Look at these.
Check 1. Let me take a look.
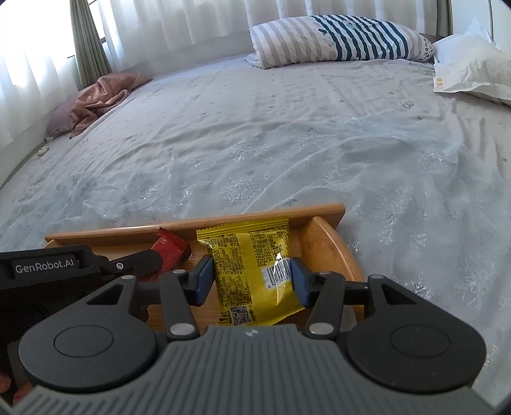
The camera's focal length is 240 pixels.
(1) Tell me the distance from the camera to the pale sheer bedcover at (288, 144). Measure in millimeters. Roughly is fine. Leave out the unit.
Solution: 323
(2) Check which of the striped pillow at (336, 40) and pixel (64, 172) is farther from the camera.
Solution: striped pillow at (336, 40)
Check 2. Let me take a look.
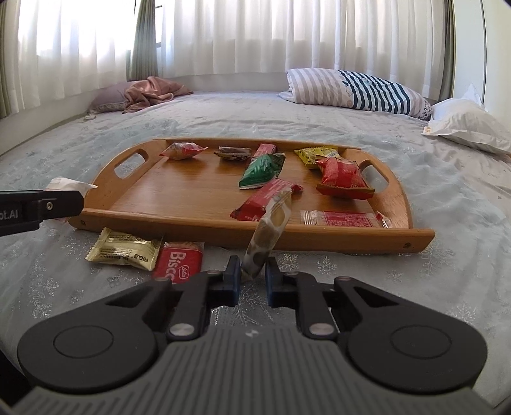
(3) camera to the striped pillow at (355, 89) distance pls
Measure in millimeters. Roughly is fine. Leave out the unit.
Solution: 1095
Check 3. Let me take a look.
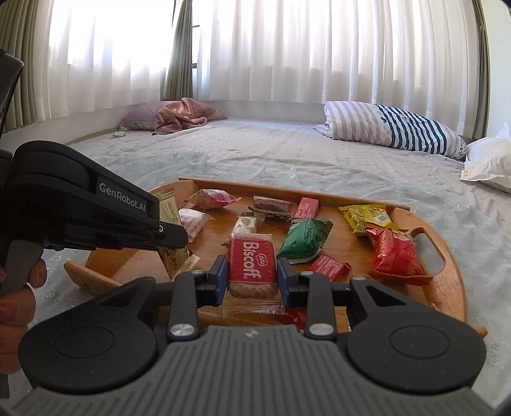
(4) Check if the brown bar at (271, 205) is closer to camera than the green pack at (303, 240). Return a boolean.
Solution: false
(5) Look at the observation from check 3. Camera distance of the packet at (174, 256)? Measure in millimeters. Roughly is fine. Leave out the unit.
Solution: 178
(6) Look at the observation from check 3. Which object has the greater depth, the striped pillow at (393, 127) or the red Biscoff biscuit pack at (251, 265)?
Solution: striped pillow
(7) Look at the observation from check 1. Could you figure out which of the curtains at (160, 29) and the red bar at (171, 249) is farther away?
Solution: curtains
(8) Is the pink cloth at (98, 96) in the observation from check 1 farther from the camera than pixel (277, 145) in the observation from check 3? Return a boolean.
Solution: true
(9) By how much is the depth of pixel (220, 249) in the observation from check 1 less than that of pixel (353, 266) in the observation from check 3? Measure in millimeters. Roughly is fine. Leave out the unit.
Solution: 75
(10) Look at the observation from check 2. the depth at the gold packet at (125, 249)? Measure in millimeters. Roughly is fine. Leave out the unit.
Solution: 174
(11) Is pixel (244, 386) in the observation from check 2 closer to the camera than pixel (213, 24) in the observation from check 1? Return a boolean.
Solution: true
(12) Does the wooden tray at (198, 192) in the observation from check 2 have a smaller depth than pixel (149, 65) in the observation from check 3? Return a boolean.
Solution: true
